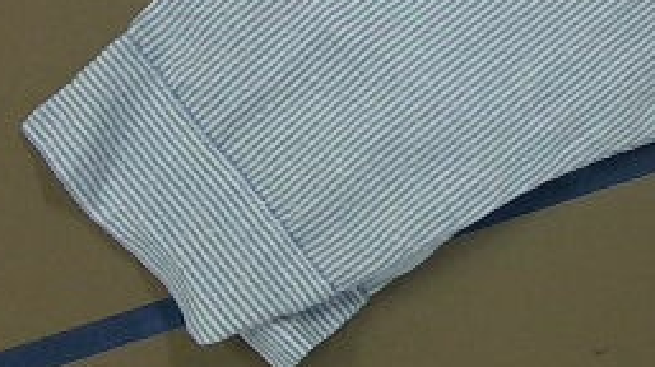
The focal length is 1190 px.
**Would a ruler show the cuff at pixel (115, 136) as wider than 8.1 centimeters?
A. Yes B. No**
B

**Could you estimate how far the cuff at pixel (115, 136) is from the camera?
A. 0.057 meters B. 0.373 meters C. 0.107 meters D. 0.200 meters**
B

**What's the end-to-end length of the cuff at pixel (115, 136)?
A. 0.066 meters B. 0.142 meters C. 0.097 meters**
C

